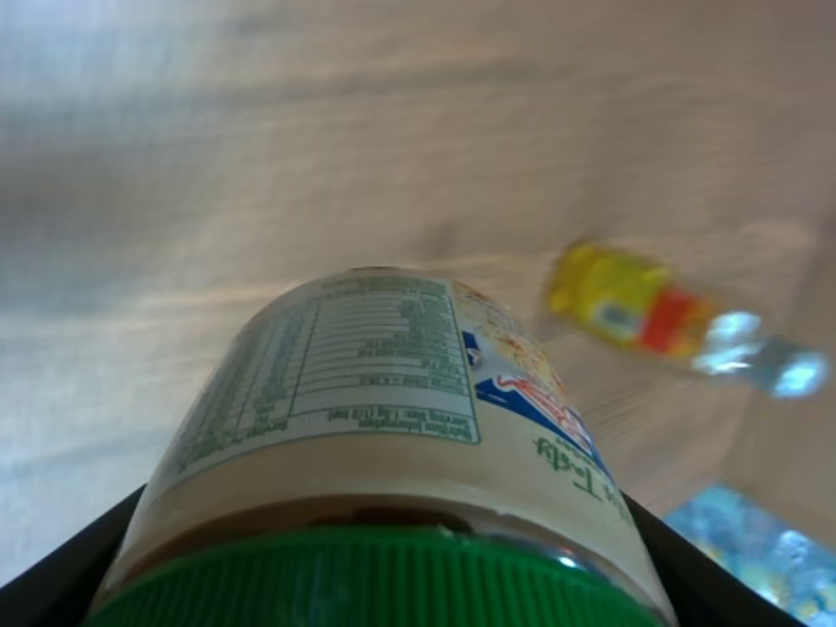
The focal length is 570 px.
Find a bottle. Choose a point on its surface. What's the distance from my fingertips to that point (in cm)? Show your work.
Where the fingertips would meet: pixel (367, 515), depth ≈ 9.5 cm
Bottle: pixel (640, 307), depth ≈ 36.8 cm
Forward = object depth − fingertip depth = 36.8 − 9.5 = 27.3 cm
Right of the fingertips ≈ 17.5 cm
Down from the fingertips ≈ -3.8 cm
Total distance = √(forward² + right² + down²) = √(27.3² + 17.5² + (-3.8)²) = 32.6 cm
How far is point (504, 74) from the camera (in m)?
0.318
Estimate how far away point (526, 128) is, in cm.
34.4
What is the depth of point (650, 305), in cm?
36.3
